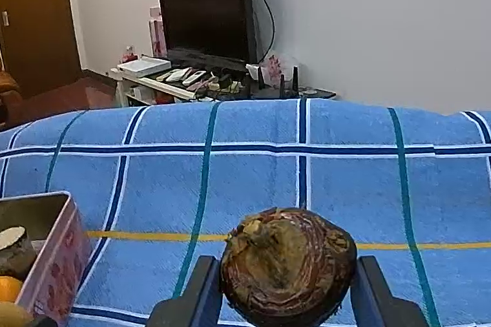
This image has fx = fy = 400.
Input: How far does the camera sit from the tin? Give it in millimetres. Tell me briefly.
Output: Roughly 244 mm from the viewpoint.
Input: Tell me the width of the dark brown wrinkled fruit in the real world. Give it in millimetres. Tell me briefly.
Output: Just about 37 mm.
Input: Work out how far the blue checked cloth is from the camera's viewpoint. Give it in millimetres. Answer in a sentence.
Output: The depth is 271 mm.
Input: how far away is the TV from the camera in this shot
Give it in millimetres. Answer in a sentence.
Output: The camera is 1850 mm from the TV.
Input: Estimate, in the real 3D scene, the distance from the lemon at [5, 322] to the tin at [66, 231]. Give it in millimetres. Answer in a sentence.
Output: It's about 126 mm.
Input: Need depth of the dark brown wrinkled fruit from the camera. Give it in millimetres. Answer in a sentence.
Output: The dark brown wrinkled fruit sits about 104 mm away.
